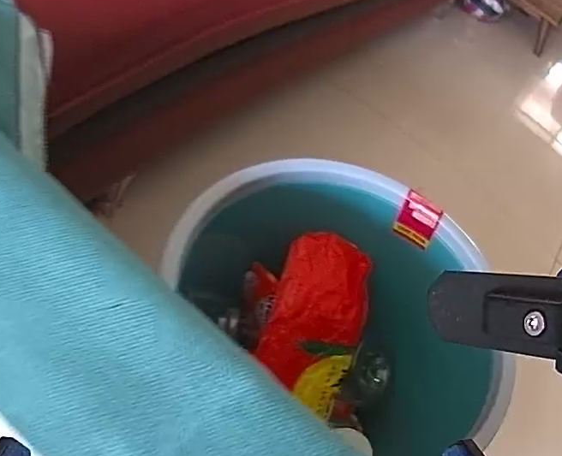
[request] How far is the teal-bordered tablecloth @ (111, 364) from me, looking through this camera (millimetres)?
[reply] Looks like 195 mm.
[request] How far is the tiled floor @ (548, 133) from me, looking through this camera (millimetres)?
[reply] Looks like 1372 mm.
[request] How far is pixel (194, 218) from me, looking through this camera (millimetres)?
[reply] Looks like 316 mm.
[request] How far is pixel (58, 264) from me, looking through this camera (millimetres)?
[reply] Looks like 214 mm.
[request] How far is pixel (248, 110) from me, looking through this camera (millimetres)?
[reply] Looks like 1036 mm.
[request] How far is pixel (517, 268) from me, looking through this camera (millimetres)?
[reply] Looks like 993 mm.
